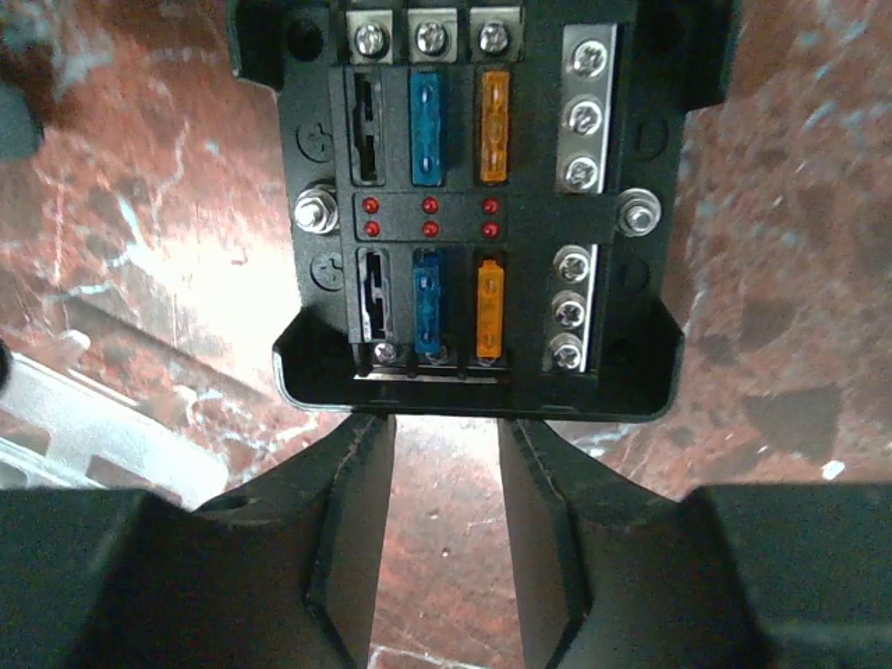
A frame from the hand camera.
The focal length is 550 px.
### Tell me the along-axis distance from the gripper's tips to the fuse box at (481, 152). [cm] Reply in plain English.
The remaining forward travel before the fingers are even with the fuse box at (481, 152) is 1.0 cm.

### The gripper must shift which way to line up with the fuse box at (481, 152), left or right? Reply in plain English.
Relative to the end effector, the fuse box at (481, 152) falls on the right.

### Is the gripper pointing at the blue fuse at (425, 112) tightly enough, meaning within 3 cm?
no

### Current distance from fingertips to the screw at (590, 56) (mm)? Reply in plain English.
The distance from the fingertips to the screw at (590, 56) is 92 mm.

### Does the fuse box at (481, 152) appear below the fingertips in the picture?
No.

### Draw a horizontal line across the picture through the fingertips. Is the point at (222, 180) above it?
Yes.

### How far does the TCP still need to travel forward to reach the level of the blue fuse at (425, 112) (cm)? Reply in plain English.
The blue fuse at (425, 112) lies ahead of the gripper tips, along the gripper axis, by 1.2 cm.

